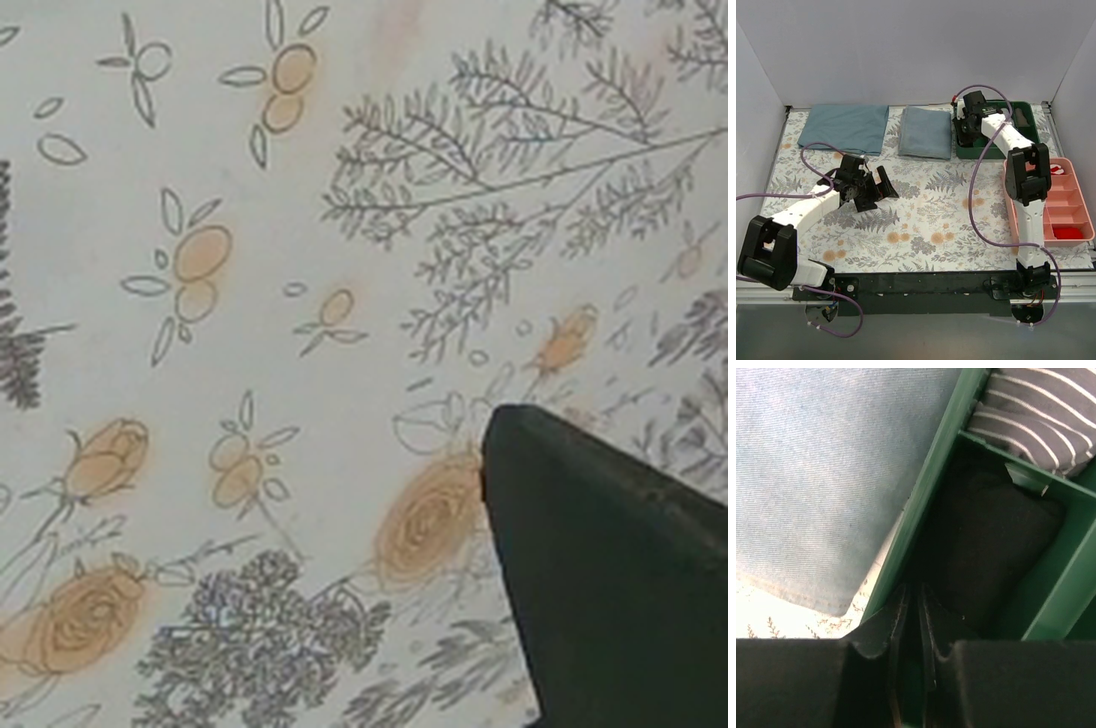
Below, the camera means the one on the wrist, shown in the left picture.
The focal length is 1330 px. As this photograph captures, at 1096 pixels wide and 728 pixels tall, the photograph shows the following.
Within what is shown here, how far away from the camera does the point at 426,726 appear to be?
0.40 m

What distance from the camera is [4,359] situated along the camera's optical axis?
21.8 centimetres

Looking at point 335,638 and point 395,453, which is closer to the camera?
point 395,453

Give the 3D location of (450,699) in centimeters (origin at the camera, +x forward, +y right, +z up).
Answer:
(40.3, 2.3, -9.7)

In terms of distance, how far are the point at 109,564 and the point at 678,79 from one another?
0.566 feet

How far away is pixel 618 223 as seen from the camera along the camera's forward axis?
0.34 m

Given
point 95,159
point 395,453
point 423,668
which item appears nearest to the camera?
point 95,159

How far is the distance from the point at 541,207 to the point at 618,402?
0.09m

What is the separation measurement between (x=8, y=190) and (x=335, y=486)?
12.8 cm

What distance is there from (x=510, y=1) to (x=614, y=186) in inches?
2.90

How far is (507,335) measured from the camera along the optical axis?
32.4cm

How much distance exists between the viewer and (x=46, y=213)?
0.21m

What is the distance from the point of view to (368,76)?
247mm

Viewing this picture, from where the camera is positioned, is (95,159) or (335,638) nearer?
(95,159)

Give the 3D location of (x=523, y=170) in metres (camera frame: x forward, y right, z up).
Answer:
(0.297, 0.034, 0.042)

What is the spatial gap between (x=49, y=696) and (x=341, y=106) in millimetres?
134

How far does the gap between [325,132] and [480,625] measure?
191 millimetres

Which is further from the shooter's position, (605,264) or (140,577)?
(605,264)

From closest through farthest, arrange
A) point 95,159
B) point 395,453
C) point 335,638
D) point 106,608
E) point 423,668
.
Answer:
point 95,159
point 106,608
point 395,453
point 335,638
point 423,668

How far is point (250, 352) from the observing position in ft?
0.86

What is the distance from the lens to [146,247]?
228 millimetres

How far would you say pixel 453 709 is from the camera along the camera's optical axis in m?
0.41

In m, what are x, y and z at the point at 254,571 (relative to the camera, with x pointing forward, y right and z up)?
(0.301, -0.025, -0.046)
